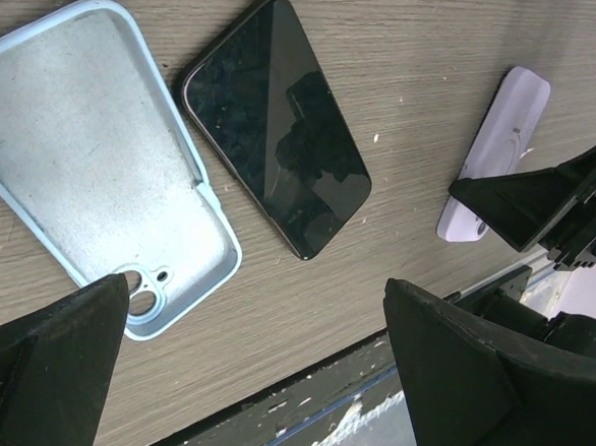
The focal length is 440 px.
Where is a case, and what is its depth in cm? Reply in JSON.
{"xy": [54, 112], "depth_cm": 16.5}
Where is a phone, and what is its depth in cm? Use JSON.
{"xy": [257, 102], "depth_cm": 21.2}
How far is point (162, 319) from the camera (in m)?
0.236
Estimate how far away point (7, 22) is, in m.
0.148
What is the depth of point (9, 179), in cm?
16.6
